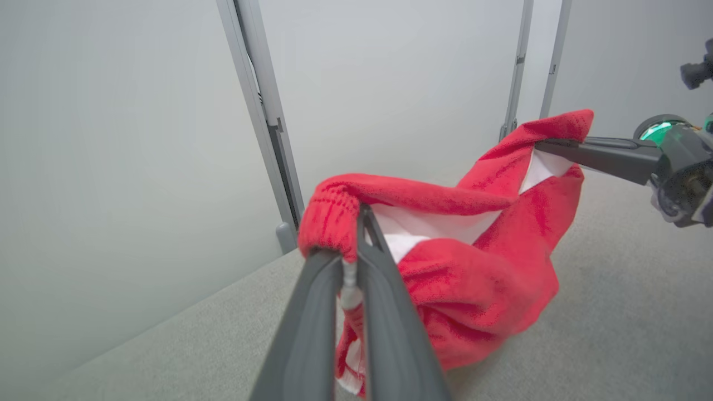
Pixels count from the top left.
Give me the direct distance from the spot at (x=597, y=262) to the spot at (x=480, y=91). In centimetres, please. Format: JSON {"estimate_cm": 75.3}
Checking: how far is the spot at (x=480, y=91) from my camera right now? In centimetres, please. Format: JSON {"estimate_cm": 93.7}
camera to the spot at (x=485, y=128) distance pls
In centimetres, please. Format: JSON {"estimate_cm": 103.6}
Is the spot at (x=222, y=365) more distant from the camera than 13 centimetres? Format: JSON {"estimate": true}
